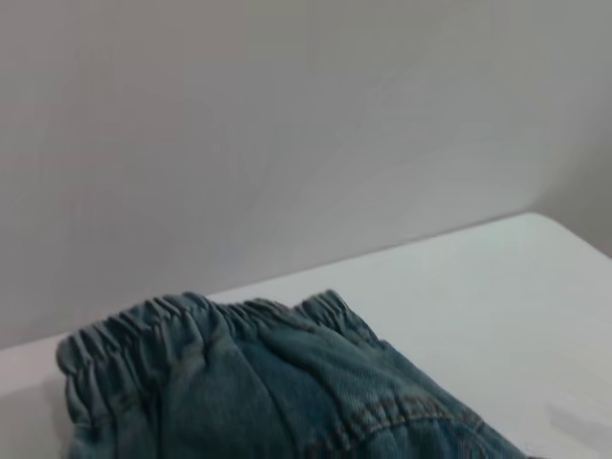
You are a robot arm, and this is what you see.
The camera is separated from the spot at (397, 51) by 34.5 centimeters.
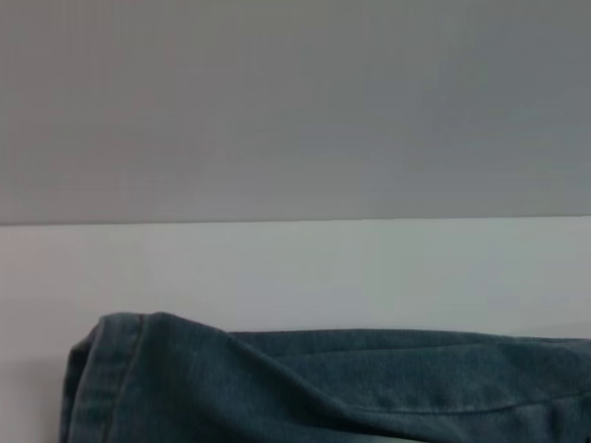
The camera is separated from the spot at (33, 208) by 33.0 centimeters.
